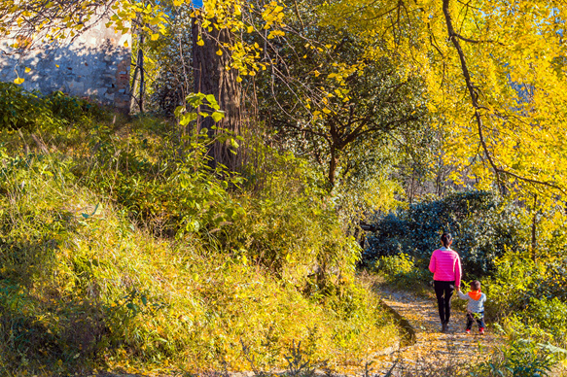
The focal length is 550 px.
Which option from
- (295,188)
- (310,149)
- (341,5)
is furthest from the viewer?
(310,149)

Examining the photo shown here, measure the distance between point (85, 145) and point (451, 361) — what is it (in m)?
6.58

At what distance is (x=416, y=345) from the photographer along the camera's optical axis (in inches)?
333

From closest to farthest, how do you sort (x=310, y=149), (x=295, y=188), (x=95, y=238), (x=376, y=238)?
1. (x=95, y=238)
2. (x=295, y=188)
3. (x=310, y=149)
4. (x=376, y=238)

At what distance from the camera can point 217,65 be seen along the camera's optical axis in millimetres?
7962

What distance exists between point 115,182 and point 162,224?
0.91m

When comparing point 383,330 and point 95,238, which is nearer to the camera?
point 95,238

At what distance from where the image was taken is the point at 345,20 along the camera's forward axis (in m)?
10.6

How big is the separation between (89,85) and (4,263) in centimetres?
918

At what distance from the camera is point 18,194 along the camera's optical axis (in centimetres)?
570

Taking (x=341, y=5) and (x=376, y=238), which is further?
(x=376, y=238)

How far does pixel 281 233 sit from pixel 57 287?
3006 mm

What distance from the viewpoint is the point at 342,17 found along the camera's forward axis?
10491 mm

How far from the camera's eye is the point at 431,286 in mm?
15847

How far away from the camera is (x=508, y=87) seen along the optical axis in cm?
1098

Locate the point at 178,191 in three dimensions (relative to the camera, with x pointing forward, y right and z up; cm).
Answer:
(653, -126, -4)

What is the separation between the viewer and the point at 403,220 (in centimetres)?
1906

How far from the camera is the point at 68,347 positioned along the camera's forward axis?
439cm

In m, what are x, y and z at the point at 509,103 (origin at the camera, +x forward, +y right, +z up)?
(10.01, 4.07, 1.54)

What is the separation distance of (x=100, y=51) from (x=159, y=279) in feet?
31.3

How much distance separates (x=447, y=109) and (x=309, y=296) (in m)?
4.46

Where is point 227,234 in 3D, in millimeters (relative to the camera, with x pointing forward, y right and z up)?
(6703, -689, -560)

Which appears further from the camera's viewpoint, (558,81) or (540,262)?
(540,262)
